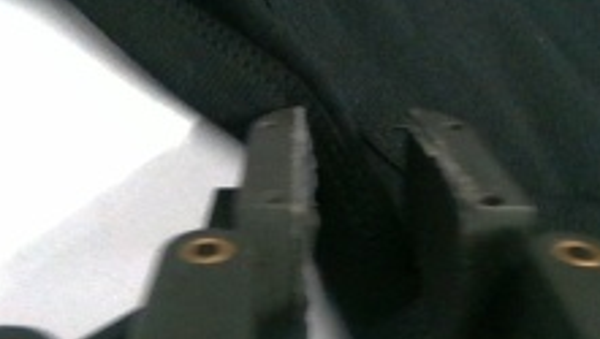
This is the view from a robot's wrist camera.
true distance the spot at (107, 221) to the spot at (563, 188): 8.8 cm
the spot at (107, 221) depth value: 10.3 cm
closer: the spot at (563, 188) or the spot at (240, 1): The spot at (240, 1)
